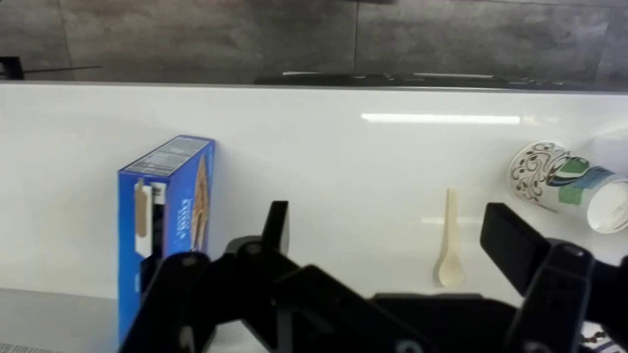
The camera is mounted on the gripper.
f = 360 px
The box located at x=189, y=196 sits 0.335 metres from the camera.
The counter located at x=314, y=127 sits 0.419 metres from the camera.
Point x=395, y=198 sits 0.460 metres from the camera.
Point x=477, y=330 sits 0.084 metres from the camera.
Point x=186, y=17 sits 1.090 metres from the camera.
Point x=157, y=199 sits 0.277 metres from the camera.
